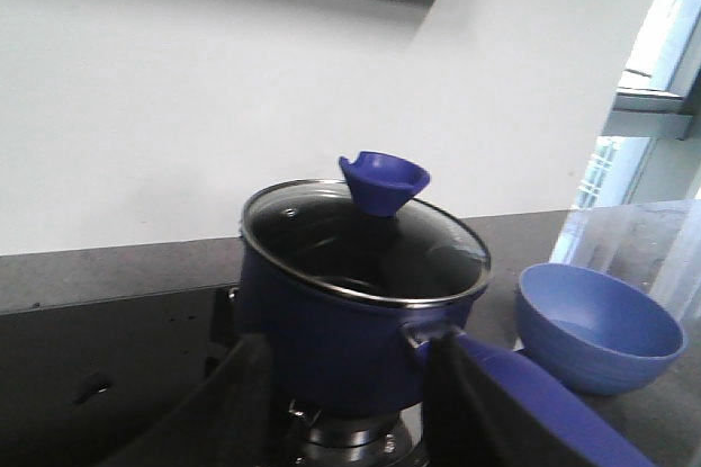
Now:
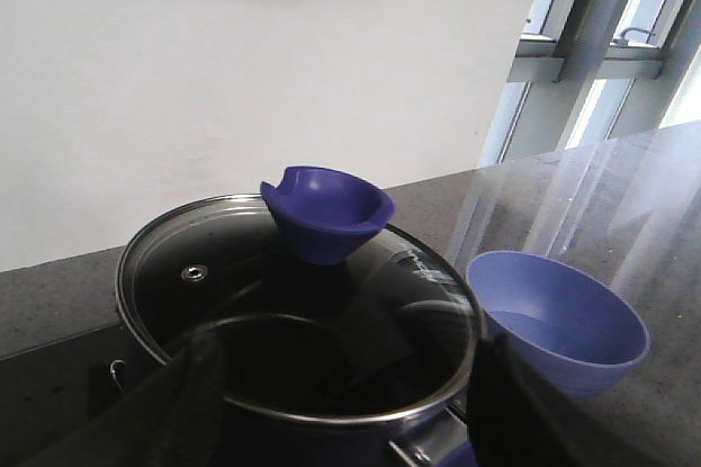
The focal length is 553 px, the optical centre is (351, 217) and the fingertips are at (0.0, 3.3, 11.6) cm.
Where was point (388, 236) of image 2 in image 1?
[429, 209]
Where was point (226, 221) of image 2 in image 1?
[318, 197]
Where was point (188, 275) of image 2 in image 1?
[285, 212]
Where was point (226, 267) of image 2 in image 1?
[313, 223]
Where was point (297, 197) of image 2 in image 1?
[364, 169]
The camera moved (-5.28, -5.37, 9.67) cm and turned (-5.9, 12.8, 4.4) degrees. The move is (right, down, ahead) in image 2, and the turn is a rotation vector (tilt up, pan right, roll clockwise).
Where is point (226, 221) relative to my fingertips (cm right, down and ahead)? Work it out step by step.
Same point in image 1: (318, 197)
Lens distortion: small
Corrected for the turn = (318, 197) rotated by (5.9, -12.8, -4.4) degrees = (185, 145)
Parallax in y = 145 - 221 = -76 px
Pixels from centre = 145 - 217 = -72 px
Depth = (focal length × move down - pixels from centre × move ahead) / parallax = (553 × (-5.37) - (-72) × 9.67) / (-76) = (-2969.61 - (-696.24)) / (-76) = -2273.37 / (-76) = 29.9 cm
Right of the camera = (x - centre x) × depth / focal length = (226 - 351) × 29.9 / 553 = -6.8 cm
Down from the camera = (y - centre y) × depth / focal length = (221 - 217) × 29.9 / 553 = 0.2 cm
From the fingertips = (right, down, depth) - fingertips = (-6.8, 0.2, 29.9) - (0.0, 3.3, 11.6) = (-6.8, -3.1, 18.3) cm
Between the fingers? no
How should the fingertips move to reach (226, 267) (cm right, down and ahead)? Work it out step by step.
Same point in image 1: (313, 223)
Lens distortion: small
Corrected for the turn = (313, 223) rotated by (5.9, -12.8, -4.4) degrees = (183, 173)
Parallax in y = 173 - 267 = -94 px
Pixels from centre = 173 - 217 = -44 px
Depth = (focal length × move down - pixels from centre × move ahead) / parallax = (553 × (-5.37) - (-44) × 9.67) / (-94) = (-2969.61 - (-425.48)) / (-94) = -2544.13 / (-94) = 27.1 cm
Right of the camera = (x - centre x) × depth / focal length = (226 - 351) × 27.1 / 553 = -6.1 cm
Down from the camera = (y - centre y) × depth / focal length = (267 - 217) × 27.1 / 553 = 2.5 cm
From the fingertips = (right, down, depth) - fingertips = (-6.1, 2.5, 27.1) - (0.0, 3.3, 11.6) = (-6.1, -0.8, 15.5) cm
Between the fingers? no
